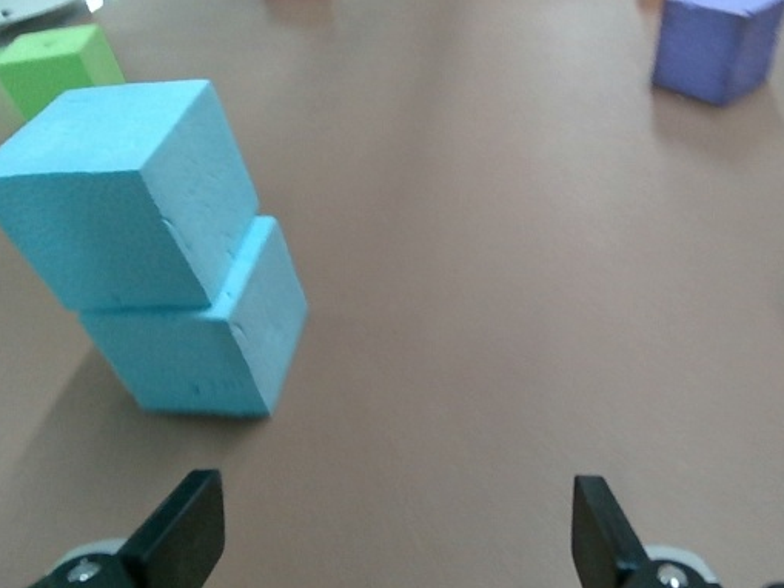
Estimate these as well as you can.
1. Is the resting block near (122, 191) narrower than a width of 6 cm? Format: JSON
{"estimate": false}
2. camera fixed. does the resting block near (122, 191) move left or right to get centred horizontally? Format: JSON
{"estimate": "right"}
